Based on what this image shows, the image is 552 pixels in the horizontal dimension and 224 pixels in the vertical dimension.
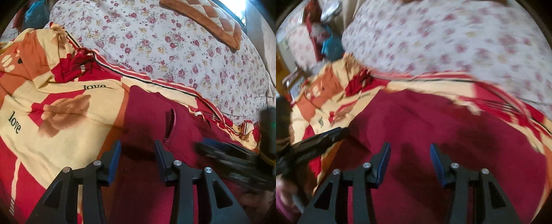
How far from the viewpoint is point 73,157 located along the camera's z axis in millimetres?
113

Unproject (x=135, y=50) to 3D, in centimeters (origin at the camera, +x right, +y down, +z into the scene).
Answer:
(-0.8, -21.2, 29.7)

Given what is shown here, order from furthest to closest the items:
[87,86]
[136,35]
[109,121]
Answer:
[136,35]
[87,86]
[109,121]

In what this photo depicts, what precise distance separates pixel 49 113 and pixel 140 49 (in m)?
0.312

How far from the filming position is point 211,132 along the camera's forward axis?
9.84 inches

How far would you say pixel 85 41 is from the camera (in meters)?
0.276

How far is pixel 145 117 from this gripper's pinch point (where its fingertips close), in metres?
0.052

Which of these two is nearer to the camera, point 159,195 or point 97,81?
point 159,195

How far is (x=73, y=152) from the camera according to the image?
0.117 m

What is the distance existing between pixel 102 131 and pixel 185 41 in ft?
1.260

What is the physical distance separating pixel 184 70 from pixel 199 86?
0.260 ft

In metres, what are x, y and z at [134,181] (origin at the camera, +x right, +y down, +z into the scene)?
(-0.004, 0.081, 0.113)

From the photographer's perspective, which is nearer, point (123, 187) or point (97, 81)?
point (123, 187)

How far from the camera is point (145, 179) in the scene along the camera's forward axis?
0.118 m

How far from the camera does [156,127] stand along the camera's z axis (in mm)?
163

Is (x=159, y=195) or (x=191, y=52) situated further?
(x=191, y=52)

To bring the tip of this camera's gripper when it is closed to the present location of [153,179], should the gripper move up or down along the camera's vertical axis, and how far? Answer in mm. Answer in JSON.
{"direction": "down", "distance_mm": 50}

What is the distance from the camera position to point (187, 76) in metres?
0.321

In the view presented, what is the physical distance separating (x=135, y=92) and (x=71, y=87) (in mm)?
159

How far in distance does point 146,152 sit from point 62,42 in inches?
15.73

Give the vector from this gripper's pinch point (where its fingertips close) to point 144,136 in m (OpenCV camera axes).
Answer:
(0.009, -0.005, 0.017)

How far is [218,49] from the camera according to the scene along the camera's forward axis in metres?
0.275

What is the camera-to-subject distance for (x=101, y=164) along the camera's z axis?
75 millimetres

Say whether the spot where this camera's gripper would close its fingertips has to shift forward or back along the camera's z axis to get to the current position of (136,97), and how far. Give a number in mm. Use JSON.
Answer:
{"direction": "forward", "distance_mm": 72}

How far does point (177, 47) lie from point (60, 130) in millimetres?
393

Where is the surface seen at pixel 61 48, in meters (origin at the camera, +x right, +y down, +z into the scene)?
(-0.243, -0.212, 0.215)

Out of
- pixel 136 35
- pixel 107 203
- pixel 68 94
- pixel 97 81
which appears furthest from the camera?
pixel 136 35
